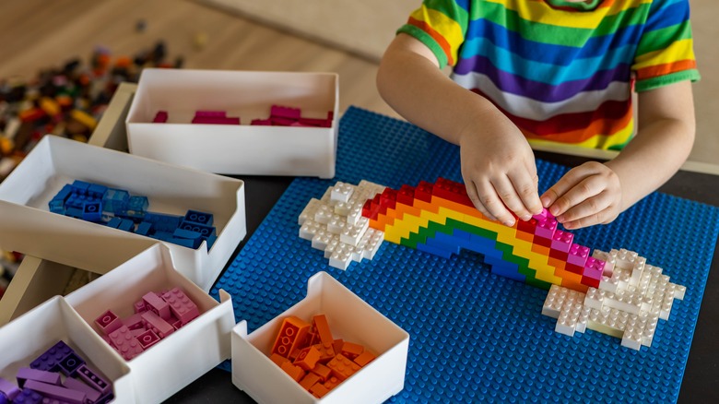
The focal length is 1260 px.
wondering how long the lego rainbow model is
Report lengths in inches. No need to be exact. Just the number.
12
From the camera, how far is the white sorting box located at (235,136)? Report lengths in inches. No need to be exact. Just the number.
44
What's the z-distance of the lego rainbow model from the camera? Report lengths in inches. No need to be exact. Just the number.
41
